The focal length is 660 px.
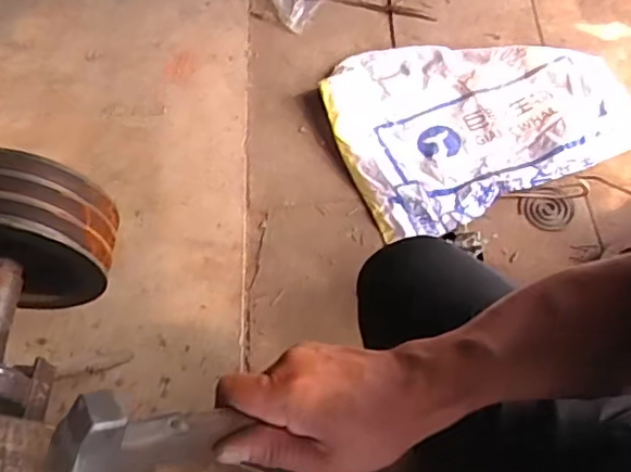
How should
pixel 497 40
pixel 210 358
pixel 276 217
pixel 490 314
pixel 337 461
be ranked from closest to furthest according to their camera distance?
pixel 337 461
pixel 490 314
pixel 210 358
pixel 276 217
pixel 497 40

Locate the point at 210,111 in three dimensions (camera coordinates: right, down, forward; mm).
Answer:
(-195, -232, 1220)

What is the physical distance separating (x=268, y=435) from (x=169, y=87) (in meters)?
0.99

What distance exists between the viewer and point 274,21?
1.33m

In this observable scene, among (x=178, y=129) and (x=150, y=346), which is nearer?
(x=150, y=346)

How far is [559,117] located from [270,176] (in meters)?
0.52

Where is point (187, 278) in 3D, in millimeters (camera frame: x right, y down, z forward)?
(-210, 69, 1078)

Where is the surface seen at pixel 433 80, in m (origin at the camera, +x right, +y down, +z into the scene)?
(0.221, -0.290, 1.220)

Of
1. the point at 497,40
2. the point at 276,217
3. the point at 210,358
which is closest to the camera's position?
the point at 210,358

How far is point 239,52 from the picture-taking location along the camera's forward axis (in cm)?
129.5

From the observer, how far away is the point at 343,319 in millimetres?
1035

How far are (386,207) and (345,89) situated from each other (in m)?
0.25

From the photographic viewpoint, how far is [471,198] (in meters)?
1.09

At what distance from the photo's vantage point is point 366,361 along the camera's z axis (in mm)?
407

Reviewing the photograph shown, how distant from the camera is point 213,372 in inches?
39.74

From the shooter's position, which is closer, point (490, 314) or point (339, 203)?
point (490, 314)

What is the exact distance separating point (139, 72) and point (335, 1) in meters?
0.42

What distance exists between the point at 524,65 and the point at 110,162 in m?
0.77

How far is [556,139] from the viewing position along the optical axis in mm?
1118

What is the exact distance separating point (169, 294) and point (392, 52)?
61.4 centimetres

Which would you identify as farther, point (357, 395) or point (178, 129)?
point (178, 129)

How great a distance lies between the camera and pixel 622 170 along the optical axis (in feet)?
3.58

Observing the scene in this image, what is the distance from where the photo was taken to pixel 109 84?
126.8 centimetres
